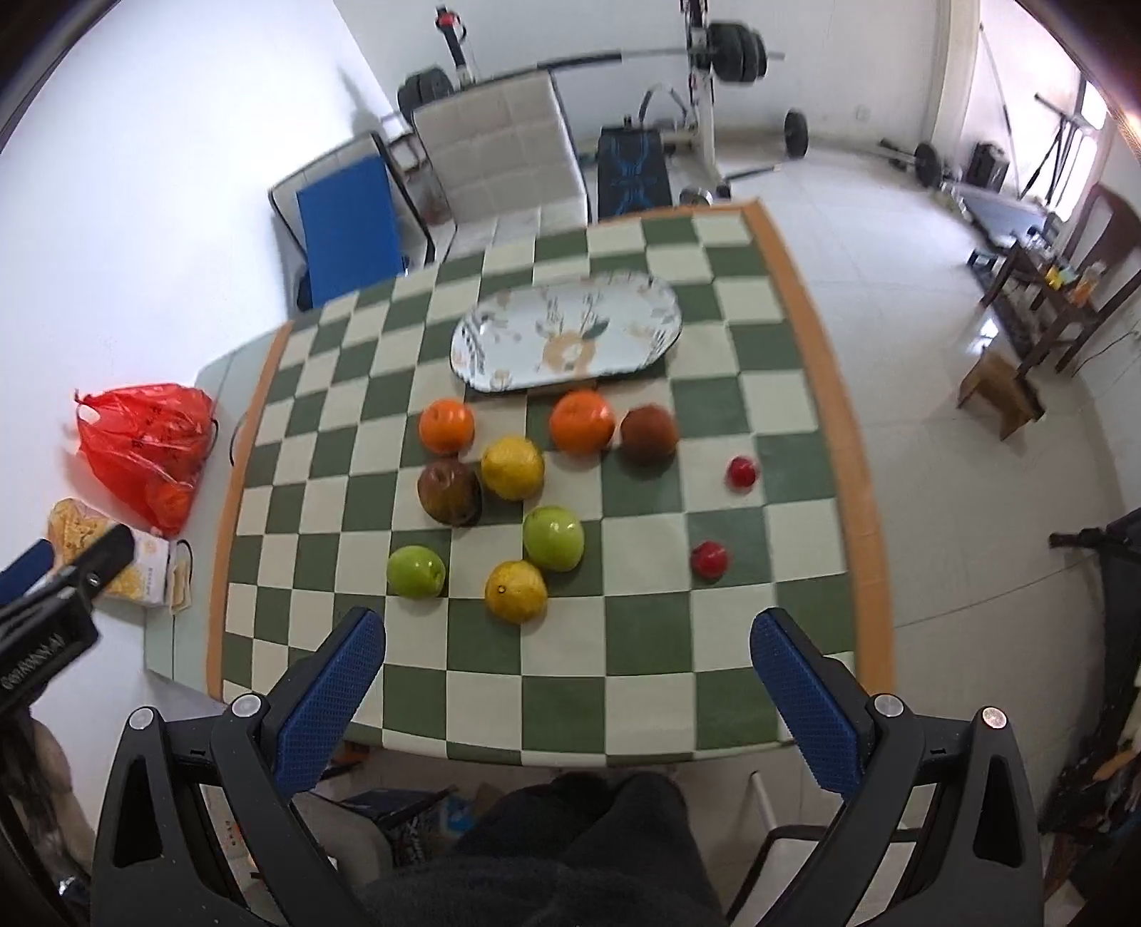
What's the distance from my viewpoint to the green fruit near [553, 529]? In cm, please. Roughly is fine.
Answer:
The green fruit near [553, 529] sits about 38 centimeters away.
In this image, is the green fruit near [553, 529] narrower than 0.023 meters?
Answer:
No
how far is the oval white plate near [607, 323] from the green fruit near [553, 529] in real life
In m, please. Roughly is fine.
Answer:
Around 0.27 meters.
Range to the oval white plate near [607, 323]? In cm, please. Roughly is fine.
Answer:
That's 50 centimeters.
